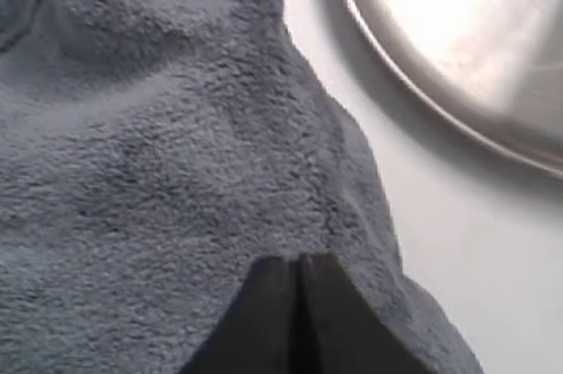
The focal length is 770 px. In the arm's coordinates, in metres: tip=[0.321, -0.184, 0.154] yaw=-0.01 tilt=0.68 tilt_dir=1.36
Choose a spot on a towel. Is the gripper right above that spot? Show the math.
Towel: pixel (106, 142)
Spot straight below the gripper: (215, 368)
Error right in the image ≈ -0.039 m
Error up in the image ≈ 0.055 m
Image right, in the arm's axes = (cos(yaw), sin(yaw)) = (cos(-0.01), sin(-0.01)) = (1.000, -0.010)
Image up, in the arm's axes = (-sin(yaw), cos(yaw)) = (0.010, 1.000)
Move = error right × image right + error up × image up = -0.039 × (1.000, -0.010) + 0.055 × (0.010, 1.000) = (-0.038, 0.055) m
New position = tip + move = (0.321, -0.184) + (-0.038, 0.055) = (0.283, -0.129) m
Distance to move = √((-0.038)² + 0.055²) = 0.067 m
Lined up (within 0.02 m)? 0.067 ≥ 0.02, so no
